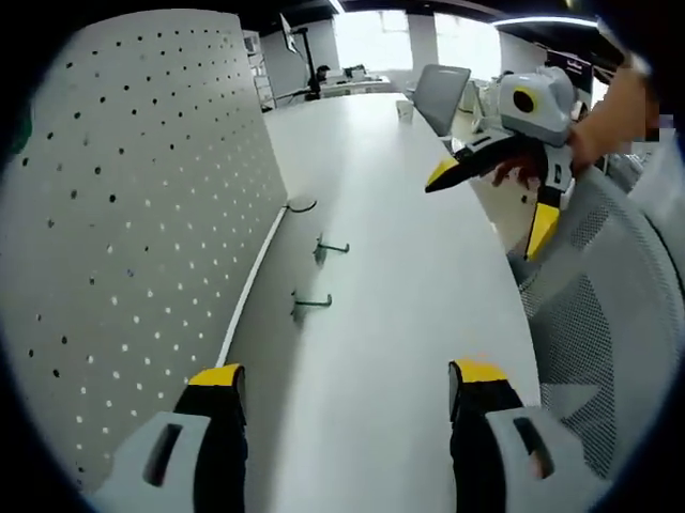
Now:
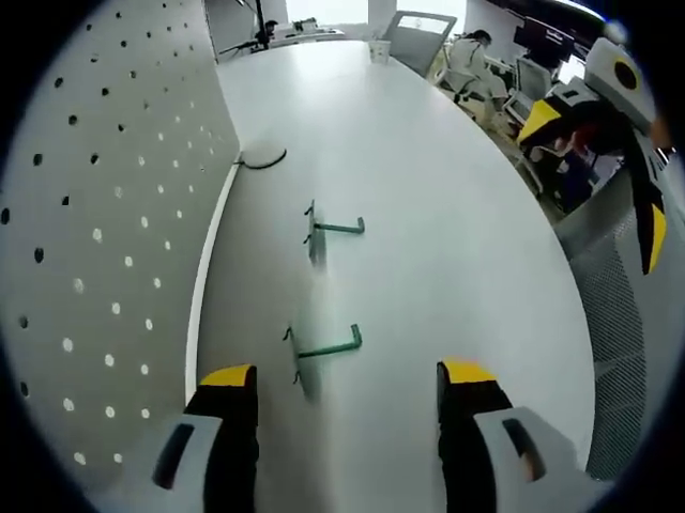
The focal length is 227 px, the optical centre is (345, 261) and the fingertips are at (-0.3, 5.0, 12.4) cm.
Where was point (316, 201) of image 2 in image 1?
[324, 232]
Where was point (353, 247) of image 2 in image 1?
[340, 259]
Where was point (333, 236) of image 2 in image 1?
[330, 253]
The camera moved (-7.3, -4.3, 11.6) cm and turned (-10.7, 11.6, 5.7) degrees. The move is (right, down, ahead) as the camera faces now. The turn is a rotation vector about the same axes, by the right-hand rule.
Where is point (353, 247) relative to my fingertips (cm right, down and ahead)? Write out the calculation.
In image 1: (340, 259)
Lens distortion: small
Without the rotation = (340, 259) rotated by (10.7, -11.6, -5.7) degrees = (290, 218)
Parallax in x = 290 − 353 = -63 px
Pixels from centre = 290 − 345 = -55 px
Depth = (focal length × move right − pixels from centre × move ahead) ÷ parallax = (227 × (-7.3) − (-55) × 11.6) ÷ (-63) = (-1657.1 − (-638)) ÷ (-63) = -1019.1 ÷ (-63) = 16.2 cm
Right of the camera = (x − centre x) × depth ÷ focal length = (353 − 345) × 16.2 ÷ 227 = 0.6 cm
Down from the camera = (y − centre y) × depth ÷ focal length = (247 − 261) × 16.2 ÷ 227 = -1.0 cm
Offset = (right, down, depth) − fingertips = (0.6, -1.0, 16.2) − (-0.3, 5.0, 12.4) = (0.9, -6.0, 3.8) cm
If I closed now, would that point be between the fingertips? no
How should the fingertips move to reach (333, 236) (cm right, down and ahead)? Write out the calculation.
In image 1: (330, 253)
Lens distortion: small
Without the rotation = (330, 253) rotated by (10.7, -11.6, -5.7) degrees = (279, 213)
Parallax in x = 279 − 333 = -54 px
Pixels from centre = 279 − 345 = -66 px
Depth = (focal length × move right − pixels from centre × move ahead) ÷ parallax = (227 × (-7.3) − (-66) × 11.6) ÷ (-54) = (-1657.1 − (-765.6)) ÷ (-54) = -891.5 ÷ (-54) = 16.5 cm
Right of the camera = (x − centre x) × depth ÷ focal length = (333 − 345) × 16.5 ÷ 227 = -0.9 cm
Down from the camera = (y − centre y) × depth ÷ focal length = (236 − 261) × 16.5 ÷ 227 = -1.8 cm
Offset = (right, down, depth) − fingertips = (-0.9, -1.8, 16.5) − (-0.3, 5.0, 12.4) = (-0.6, -6.8, 4.1) cm
If I closed now, would that point be between the fingertips? no
